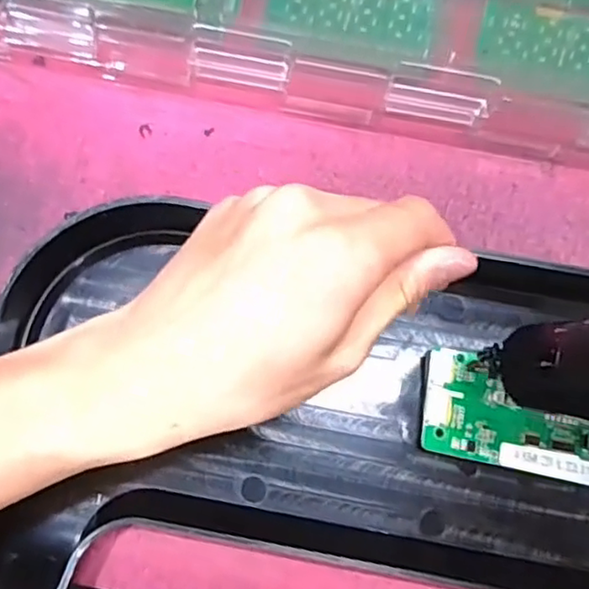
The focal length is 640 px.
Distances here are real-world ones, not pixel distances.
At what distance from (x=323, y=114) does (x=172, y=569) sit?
0.238 meters

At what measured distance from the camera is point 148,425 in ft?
0.675

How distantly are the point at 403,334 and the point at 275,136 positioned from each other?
0.403 feet

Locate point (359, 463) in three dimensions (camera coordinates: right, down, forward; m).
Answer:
(0.029, 0.077, 0.301)

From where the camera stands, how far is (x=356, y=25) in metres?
0.348

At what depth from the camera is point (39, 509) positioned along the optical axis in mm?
275

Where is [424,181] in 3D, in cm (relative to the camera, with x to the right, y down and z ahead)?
(6.7, -6.0, 34.0)

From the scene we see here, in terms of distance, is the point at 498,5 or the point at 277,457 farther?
the point at 498,5

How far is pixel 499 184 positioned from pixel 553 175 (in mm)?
29

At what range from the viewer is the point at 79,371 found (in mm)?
210

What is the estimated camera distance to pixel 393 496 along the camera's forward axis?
0.300 meters

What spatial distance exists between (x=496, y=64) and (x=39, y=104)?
249 millimetres

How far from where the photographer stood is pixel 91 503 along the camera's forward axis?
0.927ft

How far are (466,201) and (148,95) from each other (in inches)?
6.97

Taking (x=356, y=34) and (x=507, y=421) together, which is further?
(x=356, y=34)

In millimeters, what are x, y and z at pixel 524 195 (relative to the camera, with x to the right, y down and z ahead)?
(119, -52, 346)

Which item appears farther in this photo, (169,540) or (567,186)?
(567,186)

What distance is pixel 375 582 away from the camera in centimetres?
29.2

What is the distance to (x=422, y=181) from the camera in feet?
1.114

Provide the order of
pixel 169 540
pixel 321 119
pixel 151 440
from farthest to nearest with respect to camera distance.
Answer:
pixel 321 119 > pixel 169 540 > pixel 151 440

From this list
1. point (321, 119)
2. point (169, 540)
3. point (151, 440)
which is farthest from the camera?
point (321, 119)

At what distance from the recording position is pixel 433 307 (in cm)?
32.3

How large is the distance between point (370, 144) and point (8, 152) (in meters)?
0.191
